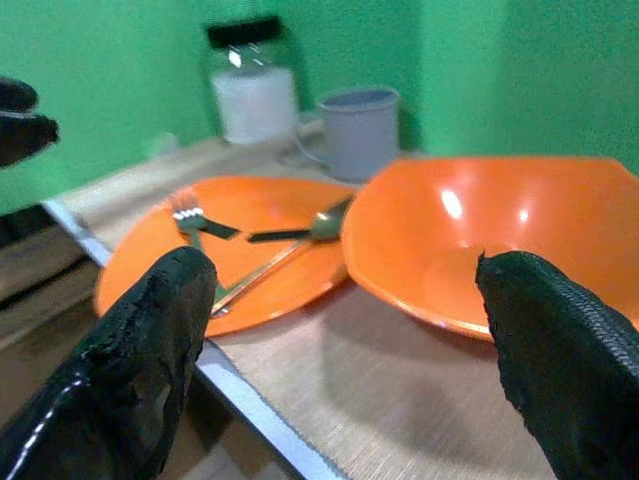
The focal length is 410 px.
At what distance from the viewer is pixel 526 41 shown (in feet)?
1.087

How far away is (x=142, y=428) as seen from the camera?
63 millimetres

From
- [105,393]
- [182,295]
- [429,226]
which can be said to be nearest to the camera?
[105,393]

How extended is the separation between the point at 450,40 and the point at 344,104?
123mm

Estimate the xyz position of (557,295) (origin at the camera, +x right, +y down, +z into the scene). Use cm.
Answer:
(4.2, 1.0, 7.2)

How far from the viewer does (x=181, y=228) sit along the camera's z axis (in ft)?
1.174

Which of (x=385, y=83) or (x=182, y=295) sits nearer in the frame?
(x=182, y=295)

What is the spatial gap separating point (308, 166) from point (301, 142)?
68mm

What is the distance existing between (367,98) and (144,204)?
0.264 m

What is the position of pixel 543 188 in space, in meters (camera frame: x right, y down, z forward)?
(0.158, -0.036, 0.285)

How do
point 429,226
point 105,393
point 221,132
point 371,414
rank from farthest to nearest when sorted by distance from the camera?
point 221,132, point 429,226, point 371,414, point 105,393

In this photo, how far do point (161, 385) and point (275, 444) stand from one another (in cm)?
13.0

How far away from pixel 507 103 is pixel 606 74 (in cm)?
7.9

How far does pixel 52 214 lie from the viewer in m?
0.468

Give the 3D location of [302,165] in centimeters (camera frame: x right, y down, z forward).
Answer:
(-1.8, -8.2, 45.0)

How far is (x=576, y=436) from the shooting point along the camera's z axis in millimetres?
66

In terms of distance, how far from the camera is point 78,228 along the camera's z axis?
16.24 inches

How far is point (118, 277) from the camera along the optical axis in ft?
0.977

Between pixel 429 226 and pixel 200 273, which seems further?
pixel 429 226

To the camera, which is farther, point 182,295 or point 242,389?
point 242,389

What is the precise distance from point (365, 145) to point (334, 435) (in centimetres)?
28.9

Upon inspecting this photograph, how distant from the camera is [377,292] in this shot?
20.0 cm

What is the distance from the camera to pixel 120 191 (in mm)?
471
